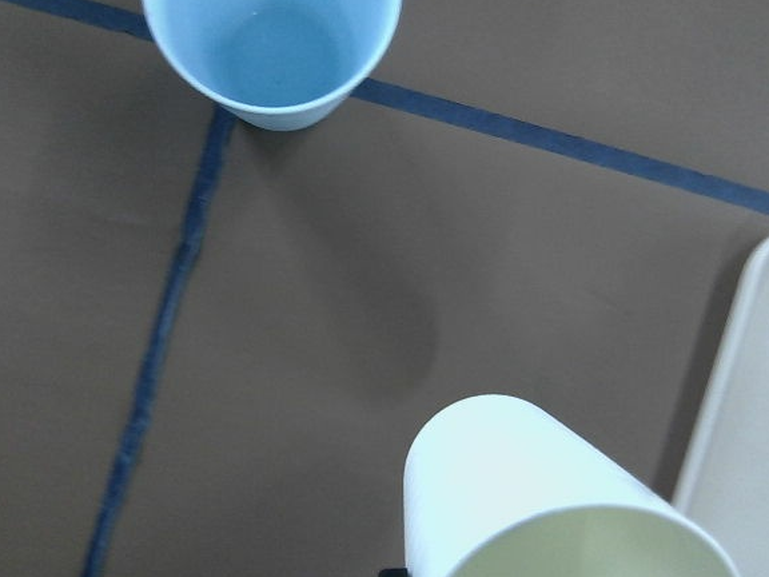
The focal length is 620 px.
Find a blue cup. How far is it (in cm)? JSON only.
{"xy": [274, 31], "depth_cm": 26.2}
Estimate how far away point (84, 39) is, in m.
0.257
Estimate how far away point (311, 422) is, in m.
0.271
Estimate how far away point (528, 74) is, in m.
0.277
